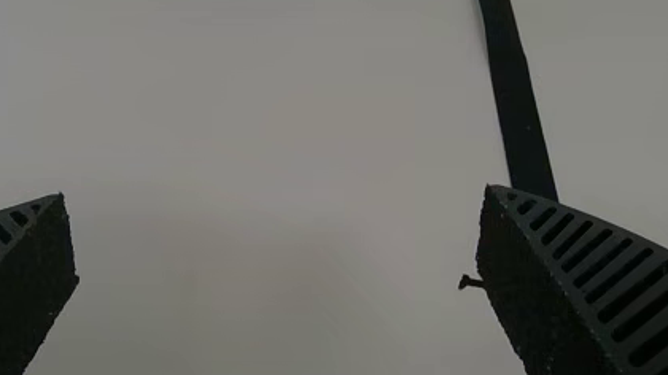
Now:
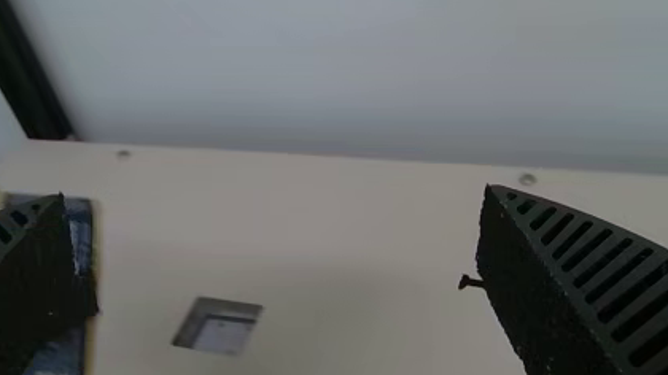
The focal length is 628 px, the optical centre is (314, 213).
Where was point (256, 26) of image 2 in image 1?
out of view
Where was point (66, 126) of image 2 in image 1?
out of view
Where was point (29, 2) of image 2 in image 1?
out of view
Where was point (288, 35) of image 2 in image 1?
out of view
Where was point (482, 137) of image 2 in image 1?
out of view
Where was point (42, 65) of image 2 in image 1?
out of view
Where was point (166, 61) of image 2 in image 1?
out of view
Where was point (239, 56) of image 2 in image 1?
out of view
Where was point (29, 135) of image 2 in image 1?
out of view
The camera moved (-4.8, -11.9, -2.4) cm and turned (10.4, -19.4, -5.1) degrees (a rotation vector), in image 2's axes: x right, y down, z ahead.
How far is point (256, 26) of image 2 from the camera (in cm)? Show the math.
In image 1: out of view, so can't triangulate
Depth by eye ≈ 62.2 cm
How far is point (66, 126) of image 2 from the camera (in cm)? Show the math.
In image 1: out of view, so can't triangulate
Depth by eye ≈ 79.3 cm
